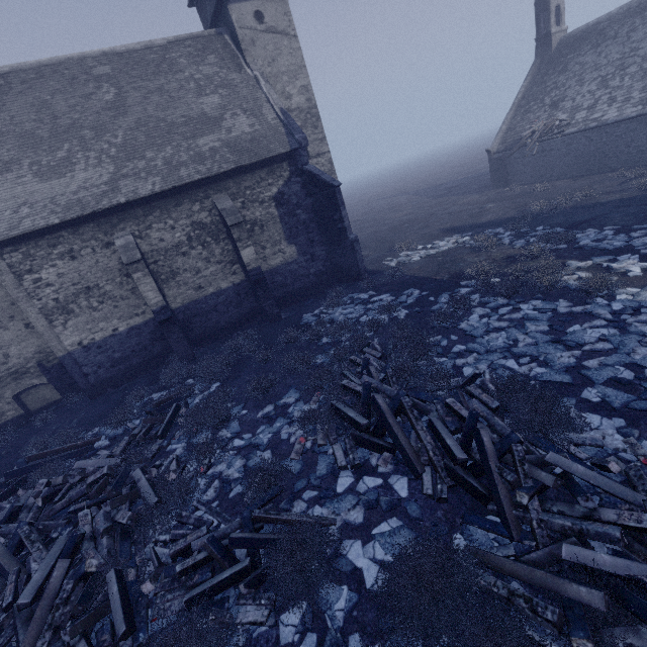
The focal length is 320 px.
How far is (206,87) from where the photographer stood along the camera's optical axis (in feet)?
49.2

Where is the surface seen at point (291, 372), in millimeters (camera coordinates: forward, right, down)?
(10164, -1001, 1540)

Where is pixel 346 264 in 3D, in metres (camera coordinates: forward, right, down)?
(16.88, 1.19, -3.08)

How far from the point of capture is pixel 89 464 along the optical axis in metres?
8.73

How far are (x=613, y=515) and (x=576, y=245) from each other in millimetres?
11464

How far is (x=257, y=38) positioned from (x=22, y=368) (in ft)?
59.9

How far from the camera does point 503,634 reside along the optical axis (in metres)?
3.56

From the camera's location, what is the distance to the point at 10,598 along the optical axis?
5797 millimetres

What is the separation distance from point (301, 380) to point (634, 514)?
708cm

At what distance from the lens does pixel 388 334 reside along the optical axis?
35.7 ft

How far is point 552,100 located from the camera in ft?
77.4

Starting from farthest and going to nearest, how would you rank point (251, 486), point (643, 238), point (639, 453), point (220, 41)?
point (220, 41) > point (643, 238) > point (251, 486) > point (639, 453)

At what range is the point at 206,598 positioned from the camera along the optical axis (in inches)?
192

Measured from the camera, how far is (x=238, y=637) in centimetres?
441

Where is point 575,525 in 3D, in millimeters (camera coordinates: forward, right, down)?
(4066, 3171, 2535)

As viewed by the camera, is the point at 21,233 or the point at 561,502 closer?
the point at 561,502

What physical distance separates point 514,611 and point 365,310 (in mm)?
10209

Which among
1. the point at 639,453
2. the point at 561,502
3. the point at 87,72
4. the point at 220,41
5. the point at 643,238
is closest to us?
the point at 561,502

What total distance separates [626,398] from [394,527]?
15.5ft

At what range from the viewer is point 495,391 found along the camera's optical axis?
22.0 feet

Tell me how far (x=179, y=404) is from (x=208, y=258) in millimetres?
7185

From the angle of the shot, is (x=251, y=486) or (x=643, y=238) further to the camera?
(x=643, y=238)

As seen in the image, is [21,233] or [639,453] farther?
[21,233]
